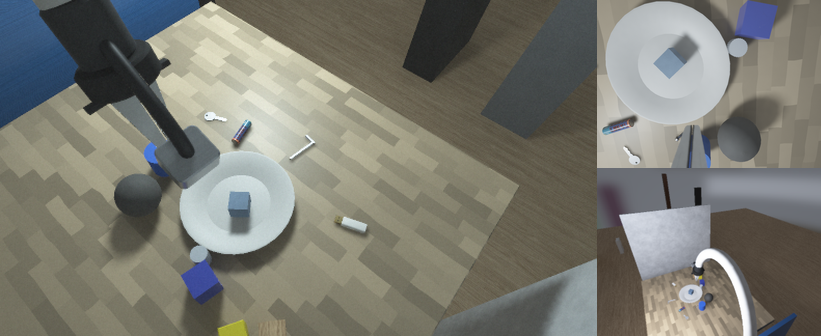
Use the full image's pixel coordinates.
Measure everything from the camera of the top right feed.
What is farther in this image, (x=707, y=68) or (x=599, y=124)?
(x=599, y=124)

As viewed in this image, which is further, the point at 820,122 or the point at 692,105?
the point at 820,122

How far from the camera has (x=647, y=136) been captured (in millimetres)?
268

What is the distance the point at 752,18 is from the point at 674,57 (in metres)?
0.109

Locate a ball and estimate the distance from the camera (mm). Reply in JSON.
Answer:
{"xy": [739, 138], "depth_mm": 201}

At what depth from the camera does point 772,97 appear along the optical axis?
9.84 inches

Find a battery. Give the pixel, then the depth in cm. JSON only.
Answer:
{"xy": [618, 126], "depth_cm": 24.6}

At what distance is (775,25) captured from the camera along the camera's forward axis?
21.9 cm

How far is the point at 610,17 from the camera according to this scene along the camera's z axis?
213mm

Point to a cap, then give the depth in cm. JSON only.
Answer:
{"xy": [737, 47], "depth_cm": 19.7}

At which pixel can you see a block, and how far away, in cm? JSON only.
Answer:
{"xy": [670, 62], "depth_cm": 19.8}

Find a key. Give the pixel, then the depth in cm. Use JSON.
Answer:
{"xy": [632, 157], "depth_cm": 27.6}

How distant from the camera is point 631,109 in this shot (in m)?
0.232

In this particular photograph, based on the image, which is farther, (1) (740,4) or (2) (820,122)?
(2) (820,122)

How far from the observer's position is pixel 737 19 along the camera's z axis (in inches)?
8.50

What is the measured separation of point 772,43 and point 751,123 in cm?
12.5

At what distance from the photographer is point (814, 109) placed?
25.7cm

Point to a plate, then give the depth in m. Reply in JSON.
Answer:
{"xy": [649, 44], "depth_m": 0.220}

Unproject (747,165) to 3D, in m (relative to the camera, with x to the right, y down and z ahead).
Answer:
(0.074, 0.160, 0.288)

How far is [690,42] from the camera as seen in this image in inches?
8.67

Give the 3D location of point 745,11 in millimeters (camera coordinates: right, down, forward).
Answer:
(43, -86, 174)

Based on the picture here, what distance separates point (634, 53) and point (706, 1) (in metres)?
0.130

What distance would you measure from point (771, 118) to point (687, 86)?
0.158 meters
